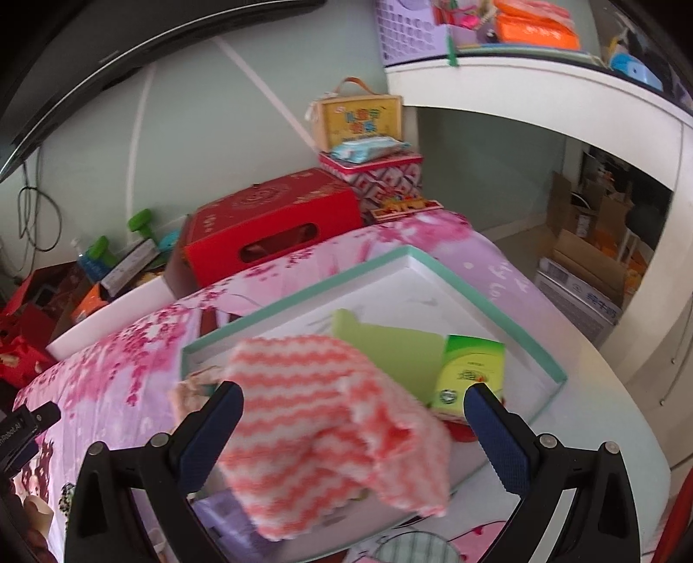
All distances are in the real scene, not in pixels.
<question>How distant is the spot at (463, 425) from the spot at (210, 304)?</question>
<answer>~34.1 centimeters</answer>
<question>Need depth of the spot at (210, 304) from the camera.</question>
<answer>It's about 34.0 centimeters away.</answer>
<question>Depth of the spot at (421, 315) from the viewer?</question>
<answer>Roughly 26.8 centimeters.</answer>
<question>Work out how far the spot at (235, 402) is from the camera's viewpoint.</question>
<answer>Maybe 9.6 centimeters.</answer>
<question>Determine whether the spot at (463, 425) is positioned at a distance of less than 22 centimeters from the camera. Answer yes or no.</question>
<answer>Yes.</answer>
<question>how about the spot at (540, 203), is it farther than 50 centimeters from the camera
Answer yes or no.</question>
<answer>Yes.</answer>
